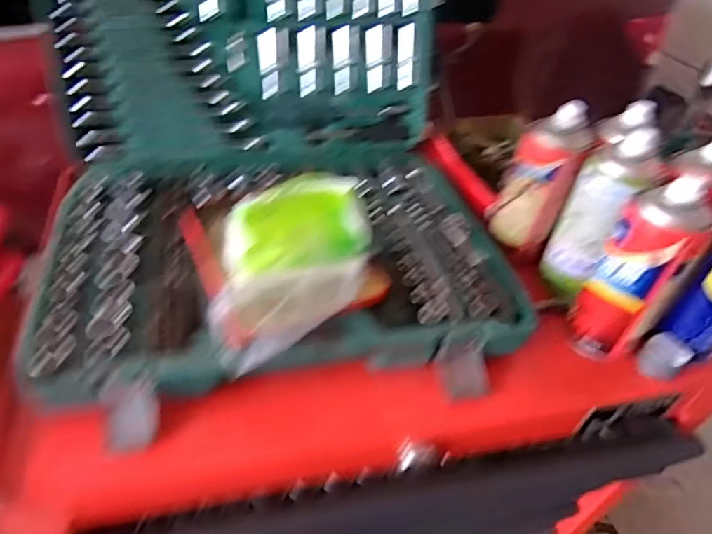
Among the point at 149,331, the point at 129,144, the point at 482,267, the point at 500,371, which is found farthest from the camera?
the point at 129,144

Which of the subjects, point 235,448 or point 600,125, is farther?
point 600,125

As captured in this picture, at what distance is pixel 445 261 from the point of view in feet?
1.780

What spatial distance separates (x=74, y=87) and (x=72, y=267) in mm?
244

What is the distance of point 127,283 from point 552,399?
408 millimetres

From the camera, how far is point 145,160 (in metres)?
0.603

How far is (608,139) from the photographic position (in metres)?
0.521

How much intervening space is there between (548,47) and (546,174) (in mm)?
1825

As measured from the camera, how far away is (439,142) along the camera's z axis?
2.374ft

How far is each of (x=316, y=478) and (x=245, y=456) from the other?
0.243ft

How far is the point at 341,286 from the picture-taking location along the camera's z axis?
43.2cm

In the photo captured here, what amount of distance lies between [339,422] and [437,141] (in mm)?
438

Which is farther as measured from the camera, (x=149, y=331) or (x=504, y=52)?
(x=504, y=52)

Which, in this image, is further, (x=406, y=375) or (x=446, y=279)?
(x=446, y=279)

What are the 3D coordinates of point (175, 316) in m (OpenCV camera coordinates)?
(-0.164, 0.045, 0.439)

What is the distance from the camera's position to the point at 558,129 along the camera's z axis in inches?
20.46

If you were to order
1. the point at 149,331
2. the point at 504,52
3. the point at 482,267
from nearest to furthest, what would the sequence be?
1. the point at 149,331
2. the point at 482,267
3. the point at 504,52

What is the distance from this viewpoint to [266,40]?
0.611 metres

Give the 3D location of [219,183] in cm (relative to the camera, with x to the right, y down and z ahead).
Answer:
(-17.6, -10.8, 62.4)

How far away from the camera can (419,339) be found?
1.506 ft

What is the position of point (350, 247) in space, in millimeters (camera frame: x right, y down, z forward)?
(-7, -18, 462)

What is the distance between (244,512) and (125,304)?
0.721 feet

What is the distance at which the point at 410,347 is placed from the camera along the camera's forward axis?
0.458 m
